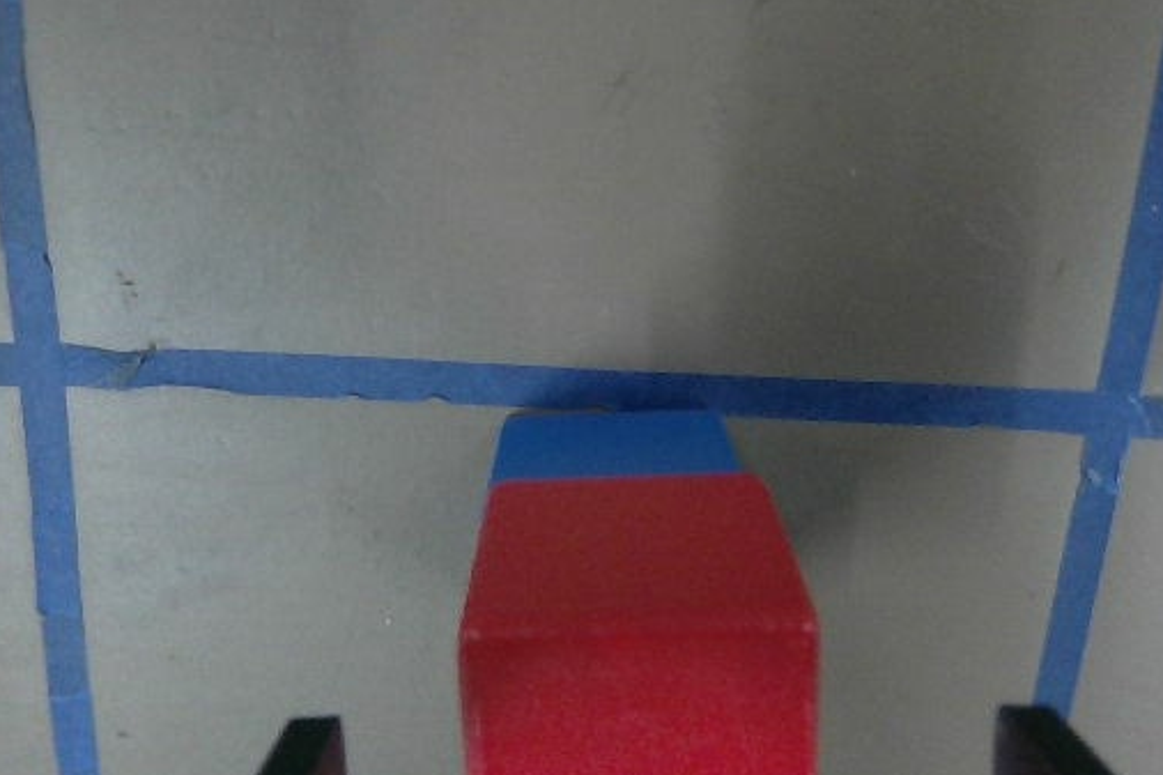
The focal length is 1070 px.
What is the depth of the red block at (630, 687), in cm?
14.6
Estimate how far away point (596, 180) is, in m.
0.222
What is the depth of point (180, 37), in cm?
21.4
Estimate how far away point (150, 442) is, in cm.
23.9
